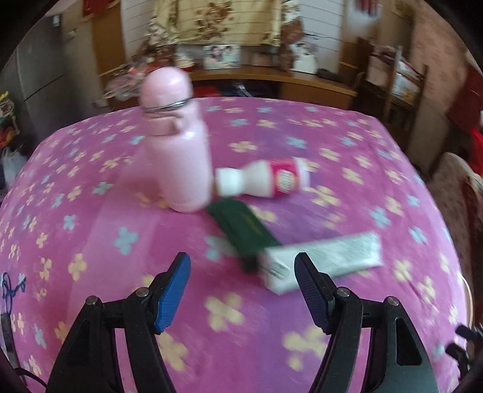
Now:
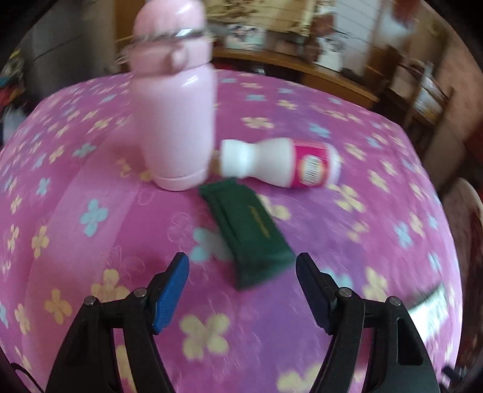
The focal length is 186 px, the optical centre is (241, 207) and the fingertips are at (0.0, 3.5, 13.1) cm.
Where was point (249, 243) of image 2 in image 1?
[248, 241]
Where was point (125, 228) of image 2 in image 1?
[155, 245]
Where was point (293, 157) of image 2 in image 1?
[271, 175]
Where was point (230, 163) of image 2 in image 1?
[225, 186]
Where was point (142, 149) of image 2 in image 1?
[158, 183]
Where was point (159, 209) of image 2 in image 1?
[179, 227]
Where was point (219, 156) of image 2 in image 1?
[217, 181]
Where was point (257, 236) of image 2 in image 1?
[253, 236]
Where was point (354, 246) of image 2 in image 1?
[331, 233]
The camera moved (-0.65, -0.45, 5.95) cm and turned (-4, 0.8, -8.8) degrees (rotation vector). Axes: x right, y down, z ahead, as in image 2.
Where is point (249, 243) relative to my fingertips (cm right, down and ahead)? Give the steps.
Match in image 1: (248, 241)
Lens distortion: small
Corrected for the turn = (248, 241) rotated by (4, -0.8, 8.8) degrees = (241, 228)
Disparity in y = 228 - 243 = -15 px
Pixels from centre = 228 - 207 = 21 px
Depth = (focal length * move down - pixels from centre * move ahead) / disparity = (186 * (-0.45) - 21 * 5.95) / (-15) = (-83.7 - 124.95) / (-15) = -208.65 / (-15) = 13.9 cm
Right of the camera = (x - centre x) * depth / focal length = (249 - 241) * 13.9 / 186 = 0.6 cm
Down from the camera = (y - centre y) * depth / focal length = (243 - 207) * 13.9 / 186 = 2.7 cm
From the fingertips = (right, down, depth) - fingertips = (0.6, 2.7, 13.9) - (0.0, 3.5, 13.1) = (0.6, -0.8, 0.8) cm
Would the fingertips close on that exact spot? maybe
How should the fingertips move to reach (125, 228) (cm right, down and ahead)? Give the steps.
Match in image 1: (155, 245)
Lens distortion: too large to triangulate
Estimated depth ~ 14.2 cm
Right of the camera ~ -10.3 cm
Down from the camera ~ 1.9 cm
From the fingertips = (right, down, depth) - fingertips = (-10.3, 1.9, 14.2) - (0.0, 3.5, 13.1) = (-10.3, -1.6, 1.1) cm
Would the fingertips close on that exact spot? no
